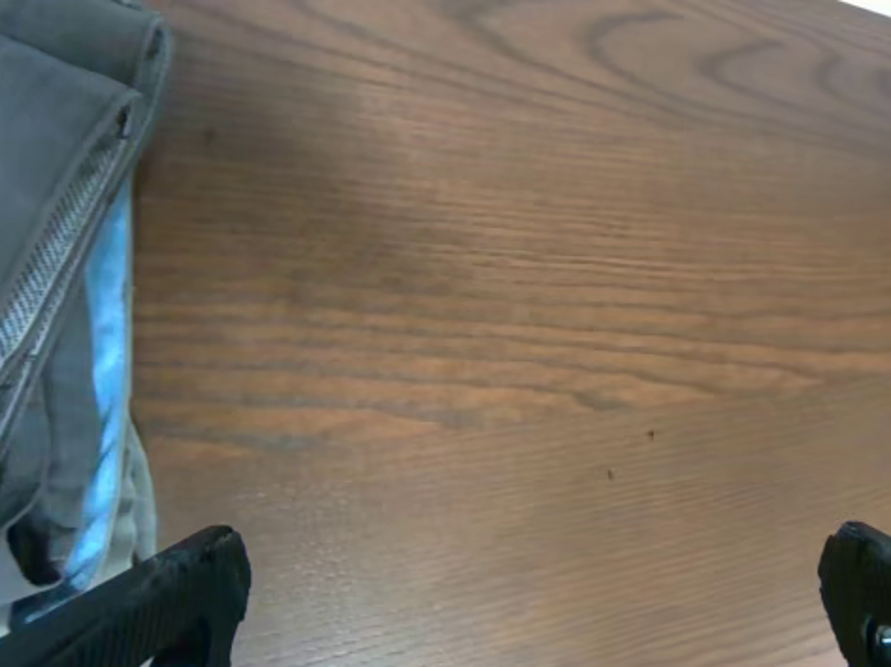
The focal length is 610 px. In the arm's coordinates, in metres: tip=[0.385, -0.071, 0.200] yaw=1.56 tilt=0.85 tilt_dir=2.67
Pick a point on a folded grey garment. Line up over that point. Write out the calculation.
Folded grey garment: at (16, 227)
Where the gripper would land: (322, 527)
Error right in the picture ≈ -0.112 m
Error up in the picture ≈ 0.091 m
Picture right, in the arm's axes = (cos(yaw), sin(yaw)) = (cos(1.56), sin(1.56)) = (0.011, 1.000)
Picture up, in the arm's axes = (-sin(yaw), cos(yaw)) = (-1.000, 0.011)
Move = error right · picture right + error up · picture up = -0.112 · (0.011, 1.000) + 0.091 · (-1.000, 0.011) = (-0.092, -0.111) m
New position = tip + move = (0.385, -0.071) + (-0.092, -0.111) = (0.293, -0.182) m
Length of the move = √((-0.092)² + (-0.111)²) = 0.144 m
Lined up before the move (within 0.02 m)? 0.144 ≥ 0.02, so no
